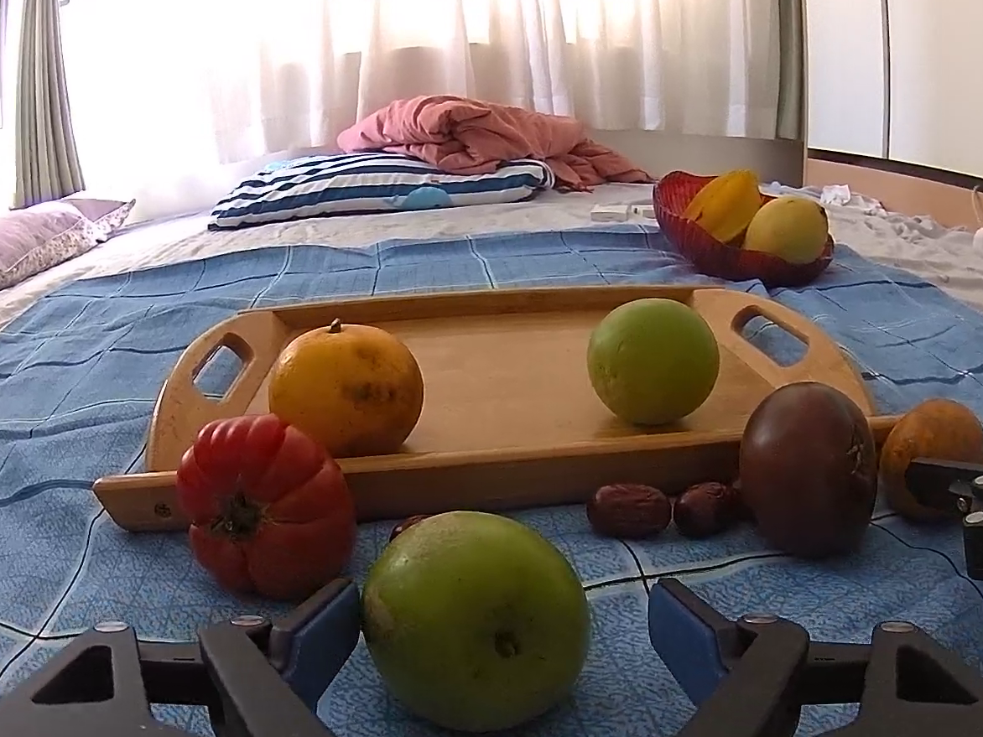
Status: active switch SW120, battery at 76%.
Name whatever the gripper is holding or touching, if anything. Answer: Not holding anything; a green fruit is between its open jaws
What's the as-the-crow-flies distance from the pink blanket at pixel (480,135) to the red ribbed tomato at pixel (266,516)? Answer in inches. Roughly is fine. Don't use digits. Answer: forty-five inches
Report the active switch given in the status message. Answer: The active switch is SW120.
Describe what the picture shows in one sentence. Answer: A gripper faces a green fruit on a blue cloth, with a ribbed red tomato, other fruit, a wooden tray and a red bowl nearby, and bedding and white curtains behind.
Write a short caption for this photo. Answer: Assorted fruit sits on and around a wooden tray on a blue cloth in a bright bedroom.
